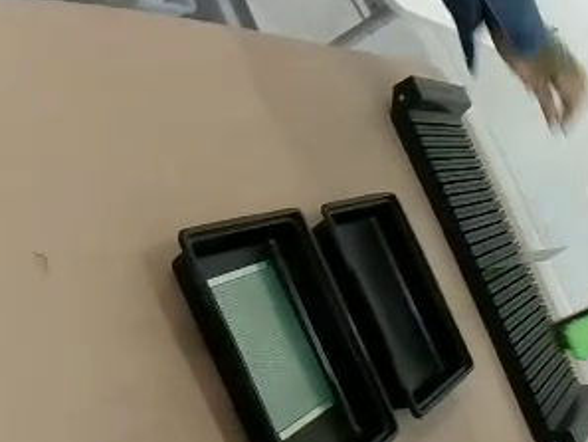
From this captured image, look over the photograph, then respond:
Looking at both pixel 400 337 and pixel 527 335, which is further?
pixel 527 335

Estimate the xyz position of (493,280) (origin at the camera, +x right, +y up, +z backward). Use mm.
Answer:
(231, -67, -805)

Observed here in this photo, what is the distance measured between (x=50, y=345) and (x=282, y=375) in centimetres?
18.1

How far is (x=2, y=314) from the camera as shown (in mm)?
346

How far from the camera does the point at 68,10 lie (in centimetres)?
48.4

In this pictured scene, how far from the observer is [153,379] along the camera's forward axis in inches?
15.83

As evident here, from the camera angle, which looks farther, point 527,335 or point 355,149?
point 527,335

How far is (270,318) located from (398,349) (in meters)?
0.16

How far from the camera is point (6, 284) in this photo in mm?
355

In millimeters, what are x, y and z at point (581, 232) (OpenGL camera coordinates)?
(770, -22, -1826)

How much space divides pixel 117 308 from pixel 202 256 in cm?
8.5

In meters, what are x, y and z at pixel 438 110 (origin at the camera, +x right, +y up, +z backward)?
(0.179, 0.141, -0.880)

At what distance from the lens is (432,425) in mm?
612

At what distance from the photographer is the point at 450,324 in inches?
26.01

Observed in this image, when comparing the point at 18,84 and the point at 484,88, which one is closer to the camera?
the point at 18,84

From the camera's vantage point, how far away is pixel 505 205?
98.5 cm

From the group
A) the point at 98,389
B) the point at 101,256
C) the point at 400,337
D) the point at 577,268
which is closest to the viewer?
the point at 98,389

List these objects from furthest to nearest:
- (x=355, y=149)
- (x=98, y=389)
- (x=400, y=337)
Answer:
(x=355, y=149) → (x=400, y=337) → (x=98, y=389)

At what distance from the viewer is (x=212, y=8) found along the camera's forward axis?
225.0 cm

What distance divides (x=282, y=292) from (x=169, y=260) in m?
0.10

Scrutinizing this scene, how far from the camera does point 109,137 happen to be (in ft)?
1.52

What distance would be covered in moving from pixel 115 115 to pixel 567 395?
65.6 centimetres

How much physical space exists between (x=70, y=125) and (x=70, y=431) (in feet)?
0.64
